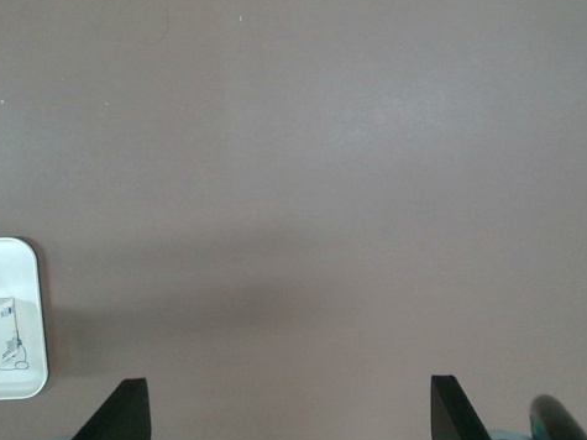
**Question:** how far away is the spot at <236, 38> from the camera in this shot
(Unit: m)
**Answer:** 0.605 m.

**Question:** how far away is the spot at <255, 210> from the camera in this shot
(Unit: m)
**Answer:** 0.630 m.

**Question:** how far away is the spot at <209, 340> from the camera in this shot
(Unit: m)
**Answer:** 0.653 m.

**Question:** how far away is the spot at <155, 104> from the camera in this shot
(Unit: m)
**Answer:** 0.621 m.

